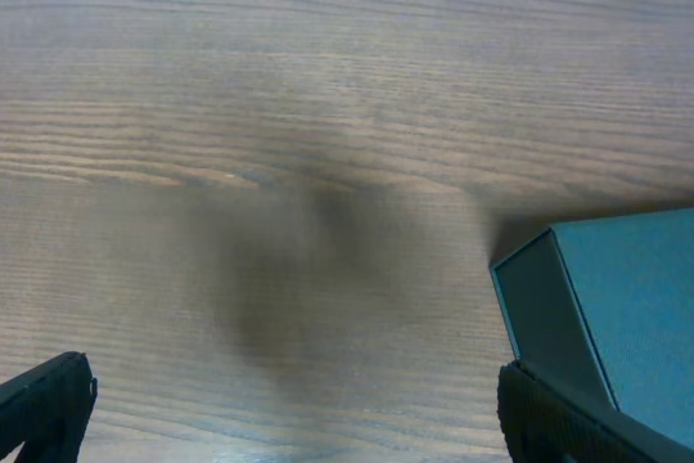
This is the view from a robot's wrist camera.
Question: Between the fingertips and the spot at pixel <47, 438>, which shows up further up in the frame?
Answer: the fingertips

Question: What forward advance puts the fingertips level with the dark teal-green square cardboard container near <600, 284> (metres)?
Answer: 0.110

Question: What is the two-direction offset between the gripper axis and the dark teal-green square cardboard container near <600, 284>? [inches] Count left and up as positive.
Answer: (-6.2, -1.8)

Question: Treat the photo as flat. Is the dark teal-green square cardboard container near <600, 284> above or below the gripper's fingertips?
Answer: above

